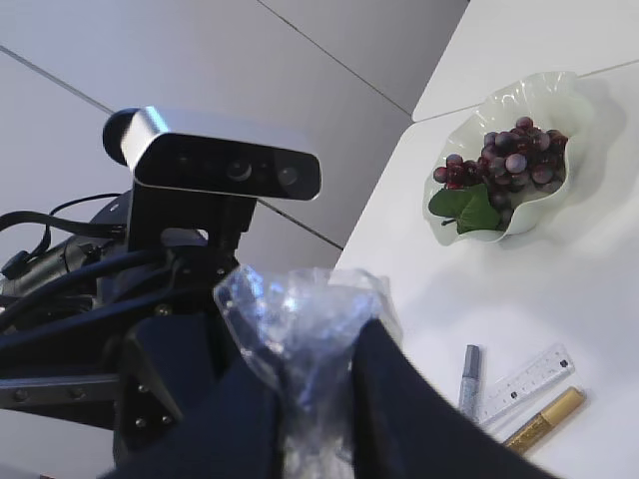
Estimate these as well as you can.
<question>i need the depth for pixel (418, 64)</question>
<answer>About 118.1 centimeters</answer>
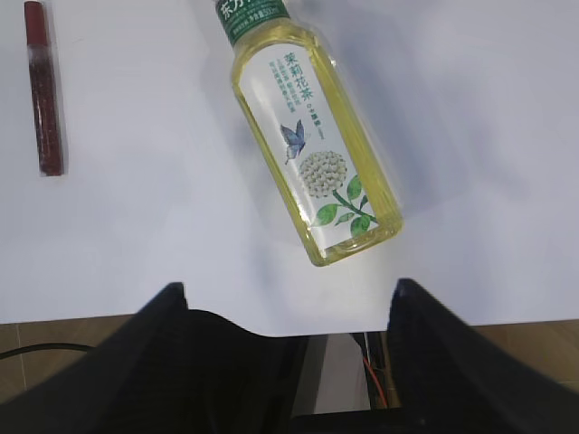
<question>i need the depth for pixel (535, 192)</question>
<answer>About 28.4 centimeters</answer>
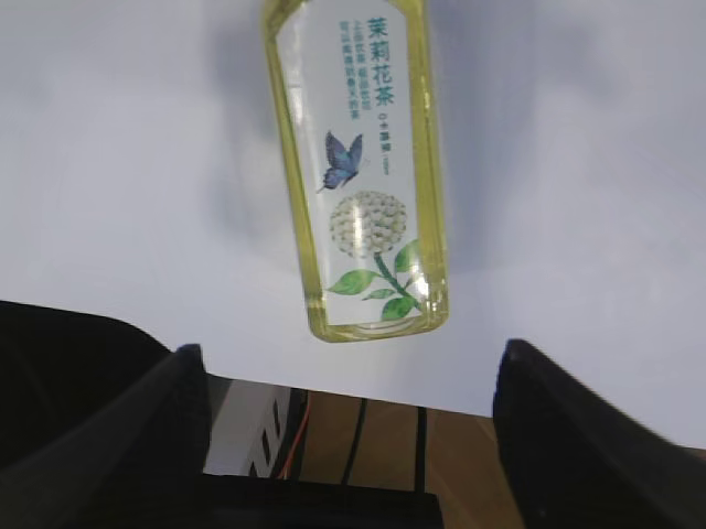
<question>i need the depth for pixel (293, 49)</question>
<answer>About 17.9 centimeters</answer>
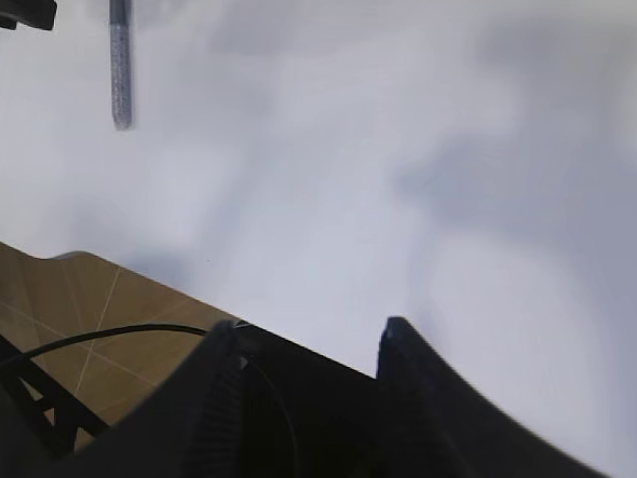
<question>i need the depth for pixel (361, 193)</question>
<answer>About 40.6 centimeters</answer>
